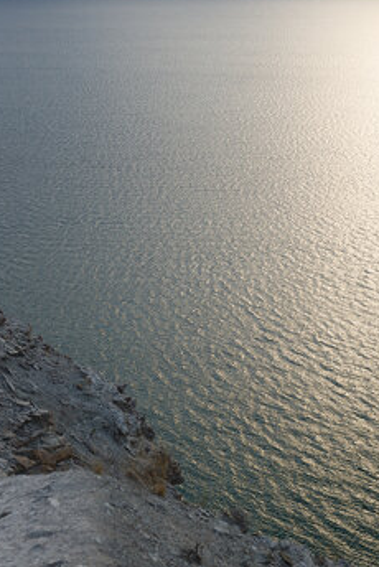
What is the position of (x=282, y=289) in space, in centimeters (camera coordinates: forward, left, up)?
(3677, -452, -18)

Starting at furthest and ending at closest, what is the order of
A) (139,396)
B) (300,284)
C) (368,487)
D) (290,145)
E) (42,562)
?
(290,145) > (300,284) > (139,396) > (368,487) > (42,562)

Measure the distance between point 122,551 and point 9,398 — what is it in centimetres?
1083

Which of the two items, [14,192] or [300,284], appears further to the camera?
[14,192]

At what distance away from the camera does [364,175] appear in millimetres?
56280

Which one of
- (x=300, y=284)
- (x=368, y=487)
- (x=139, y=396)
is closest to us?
(x=368, y=487)

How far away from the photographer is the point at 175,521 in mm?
16609

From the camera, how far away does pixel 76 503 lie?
1422cm

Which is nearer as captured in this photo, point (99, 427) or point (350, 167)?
point (99, 427)

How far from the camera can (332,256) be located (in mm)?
40812

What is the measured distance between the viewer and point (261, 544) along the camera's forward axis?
18.9 m

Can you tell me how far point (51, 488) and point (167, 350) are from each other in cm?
1715

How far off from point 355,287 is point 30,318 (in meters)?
15.5

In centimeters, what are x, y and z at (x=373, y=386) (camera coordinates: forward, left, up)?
(2886, -686, -373)

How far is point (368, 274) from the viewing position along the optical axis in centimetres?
3839

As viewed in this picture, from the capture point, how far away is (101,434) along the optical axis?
2408 cm

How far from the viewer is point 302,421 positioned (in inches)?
1064

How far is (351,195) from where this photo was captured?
5129cm

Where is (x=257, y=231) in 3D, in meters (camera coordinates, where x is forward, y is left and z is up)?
(44.29, -4.05, 3.16)

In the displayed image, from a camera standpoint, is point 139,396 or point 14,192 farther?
point 14,192

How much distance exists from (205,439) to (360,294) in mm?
13318

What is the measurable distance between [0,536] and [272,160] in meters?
50.2

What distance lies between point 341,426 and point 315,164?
3617cm
